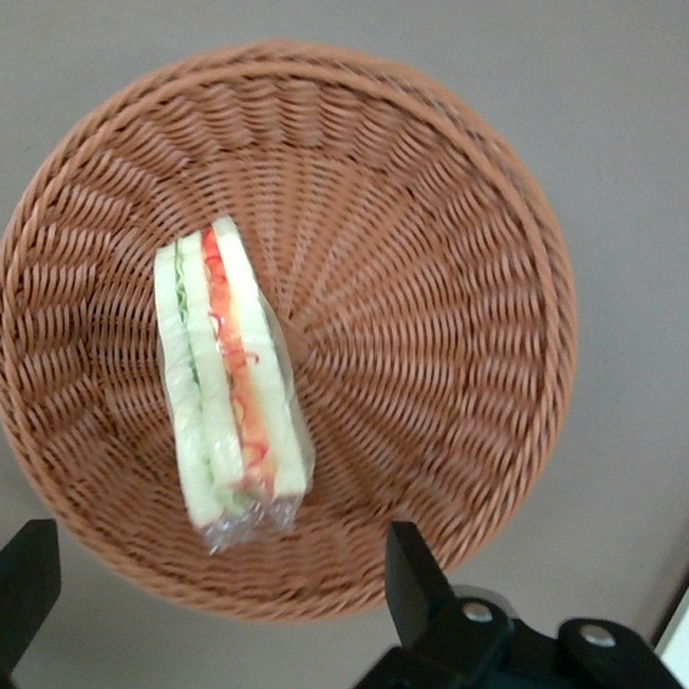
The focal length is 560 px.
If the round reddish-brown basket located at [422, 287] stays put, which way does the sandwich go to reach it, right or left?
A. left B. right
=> B.
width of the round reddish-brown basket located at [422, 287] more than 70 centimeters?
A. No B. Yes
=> A.
